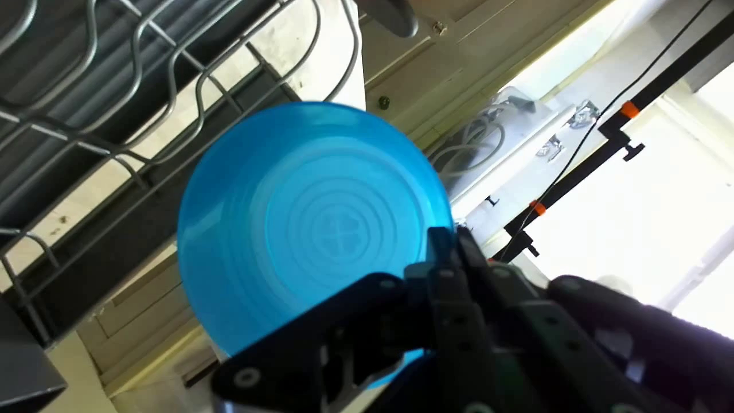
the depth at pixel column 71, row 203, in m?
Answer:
0.314
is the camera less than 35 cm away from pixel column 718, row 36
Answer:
no
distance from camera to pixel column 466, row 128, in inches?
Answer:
38.9
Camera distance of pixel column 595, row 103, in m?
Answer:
1.591
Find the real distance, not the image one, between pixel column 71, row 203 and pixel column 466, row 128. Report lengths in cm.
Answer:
83.1
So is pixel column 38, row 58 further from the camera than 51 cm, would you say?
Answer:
no
